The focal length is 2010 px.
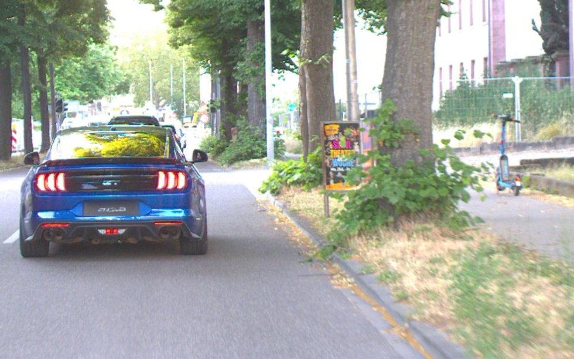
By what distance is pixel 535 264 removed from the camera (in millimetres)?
17669

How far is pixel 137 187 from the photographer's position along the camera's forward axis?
761 inches

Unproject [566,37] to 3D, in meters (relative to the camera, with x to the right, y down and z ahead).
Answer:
(10.59, -5.35, 76.65)

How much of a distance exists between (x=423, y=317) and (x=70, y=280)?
5.34 meters

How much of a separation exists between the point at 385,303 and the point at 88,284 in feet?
11.2

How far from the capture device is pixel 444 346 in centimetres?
1268

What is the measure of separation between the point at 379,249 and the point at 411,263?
1186mm

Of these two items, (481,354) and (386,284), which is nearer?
(481,354)

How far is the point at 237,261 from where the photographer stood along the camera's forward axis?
68.6 feet

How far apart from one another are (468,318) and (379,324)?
4.40ft

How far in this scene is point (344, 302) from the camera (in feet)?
53.6

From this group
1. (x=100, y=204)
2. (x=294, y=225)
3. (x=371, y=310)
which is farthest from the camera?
(x=294, y=225)

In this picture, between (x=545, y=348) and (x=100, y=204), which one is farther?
(x=100, y=204)

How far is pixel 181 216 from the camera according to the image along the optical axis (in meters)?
19.4

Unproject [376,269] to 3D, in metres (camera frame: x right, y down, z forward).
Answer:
(0.81, 0.81, 18.30)

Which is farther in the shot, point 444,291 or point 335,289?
point 335,289

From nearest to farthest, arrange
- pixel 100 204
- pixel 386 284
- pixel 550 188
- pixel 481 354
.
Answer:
1. pixel 481 354
2. pixel 386 284
3. pixel 100 204
4. pixel 550 188

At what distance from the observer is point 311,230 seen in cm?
2579

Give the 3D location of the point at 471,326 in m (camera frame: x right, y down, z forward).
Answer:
(1.19, 0.94, 13.07)

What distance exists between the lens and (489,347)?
12002 mm

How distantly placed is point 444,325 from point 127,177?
6.49 meters

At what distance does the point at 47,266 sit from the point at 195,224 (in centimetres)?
182

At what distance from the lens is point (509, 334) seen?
1156 cm
